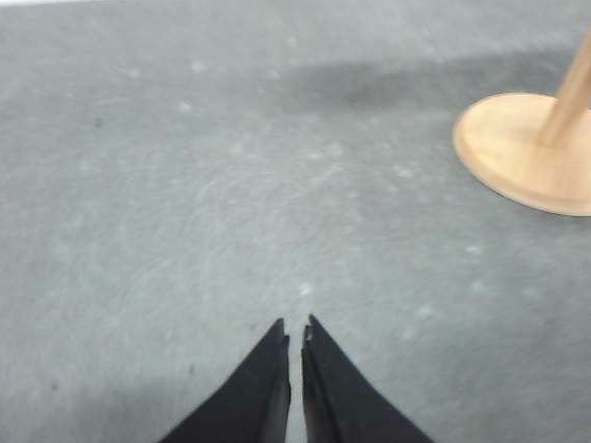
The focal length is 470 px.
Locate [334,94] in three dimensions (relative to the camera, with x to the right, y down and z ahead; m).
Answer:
(0.039, -0.127, 0.467)

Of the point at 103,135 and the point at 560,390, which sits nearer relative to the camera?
the point at 560,390

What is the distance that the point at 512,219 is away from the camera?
355 mm

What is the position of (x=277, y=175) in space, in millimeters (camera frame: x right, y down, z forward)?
(-14, -38, 384)

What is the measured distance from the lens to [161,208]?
0.354 meters

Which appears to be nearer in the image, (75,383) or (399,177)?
(75,383)

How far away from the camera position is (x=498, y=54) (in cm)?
52.9

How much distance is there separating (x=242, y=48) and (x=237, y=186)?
0.227 m

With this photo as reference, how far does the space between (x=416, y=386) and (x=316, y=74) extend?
1.114ft

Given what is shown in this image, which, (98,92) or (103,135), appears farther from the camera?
(98,92)

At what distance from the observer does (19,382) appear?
0.260 metres

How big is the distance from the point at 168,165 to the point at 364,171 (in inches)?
6.41

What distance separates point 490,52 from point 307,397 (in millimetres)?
530

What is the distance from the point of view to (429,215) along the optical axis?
1.170 feet

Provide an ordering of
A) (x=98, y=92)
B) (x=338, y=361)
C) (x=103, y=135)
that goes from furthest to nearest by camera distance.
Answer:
(x=98, y=92) → (x=103, y=135) → (x=338, y=361)

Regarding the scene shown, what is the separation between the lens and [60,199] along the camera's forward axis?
35.9cm

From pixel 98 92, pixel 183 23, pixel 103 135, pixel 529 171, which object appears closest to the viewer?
pixel 529 171

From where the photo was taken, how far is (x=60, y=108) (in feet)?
1.443

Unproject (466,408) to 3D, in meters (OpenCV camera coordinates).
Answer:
(0.093, 0.102, 0.256)

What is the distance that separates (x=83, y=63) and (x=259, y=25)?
0.674 ft

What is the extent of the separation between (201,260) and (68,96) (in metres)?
0.251

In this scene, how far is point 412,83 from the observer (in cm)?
48.3

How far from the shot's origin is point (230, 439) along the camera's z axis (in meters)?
0.075
